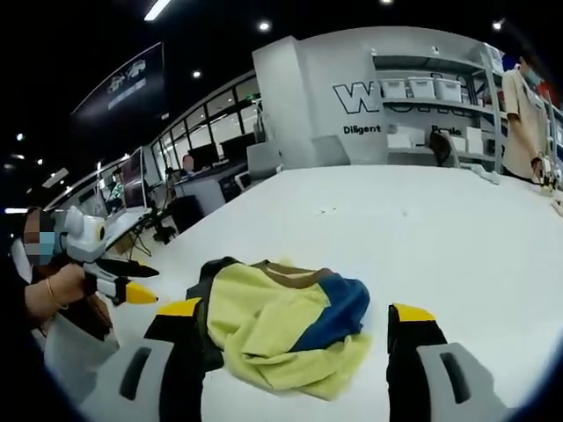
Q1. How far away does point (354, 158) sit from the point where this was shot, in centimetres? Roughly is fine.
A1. ~243 cm

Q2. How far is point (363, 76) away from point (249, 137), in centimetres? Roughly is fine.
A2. ~219 cm

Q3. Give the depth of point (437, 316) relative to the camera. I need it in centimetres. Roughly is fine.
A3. ~17 cm

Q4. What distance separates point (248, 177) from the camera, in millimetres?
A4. ~2292 mm

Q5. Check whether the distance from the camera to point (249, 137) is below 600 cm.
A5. Yes

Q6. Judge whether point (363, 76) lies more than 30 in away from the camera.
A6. Yes

